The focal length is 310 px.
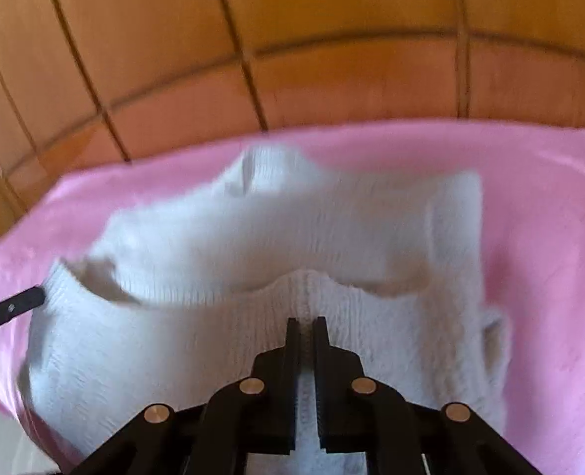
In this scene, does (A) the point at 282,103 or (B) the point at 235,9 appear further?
(A) the point at 282,103

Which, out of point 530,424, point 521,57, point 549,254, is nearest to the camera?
point 530,424

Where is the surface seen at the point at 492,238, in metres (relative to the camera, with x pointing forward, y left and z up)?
(0.232, -0.180, 0.001)

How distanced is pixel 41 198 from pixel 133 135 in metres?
0.438

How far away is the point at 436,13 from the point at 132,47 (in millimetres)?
568

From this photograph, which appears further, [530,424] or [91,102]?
[91,102]

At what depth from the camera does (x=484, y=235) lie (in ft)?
0.780

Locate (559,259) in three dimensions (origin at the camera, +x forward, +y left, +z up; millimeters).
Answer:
(193, -239, -16)

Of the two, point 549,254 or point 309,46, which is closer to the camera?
point 549,254

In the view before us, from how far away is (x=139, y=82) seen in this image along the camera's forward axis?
1.715ft

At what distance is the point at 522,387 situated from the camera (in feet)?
0.449

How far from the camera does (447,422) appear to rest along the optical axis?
0.188ft

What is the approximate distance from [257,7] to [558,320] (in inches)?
22.67

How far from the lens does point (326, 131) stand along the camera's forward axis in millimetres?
496

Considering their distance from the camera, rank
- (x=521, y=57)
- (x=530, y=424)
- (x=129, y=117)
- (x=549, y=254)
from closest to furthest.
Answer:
(x=530, y=424) → (x=549, y=254) → (x=521, y=57) → (x=129, y=117)

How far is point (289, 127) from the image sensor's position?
21.86 inches

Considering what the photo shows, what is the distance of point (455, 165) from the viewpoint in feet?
1.109

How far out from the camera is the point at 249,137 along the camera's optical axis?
22.13 inches

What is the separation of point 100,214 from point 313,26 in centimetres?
50.0

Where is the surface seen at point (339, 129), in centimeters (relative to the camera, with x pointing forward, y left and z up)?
(49.6, -8.0, 18.7)

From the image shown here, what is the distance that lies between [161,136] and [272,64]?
30.1cm

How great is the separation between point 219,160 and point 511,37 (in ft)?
1.881

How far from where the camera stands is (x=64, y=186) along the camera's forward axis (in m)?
0.683
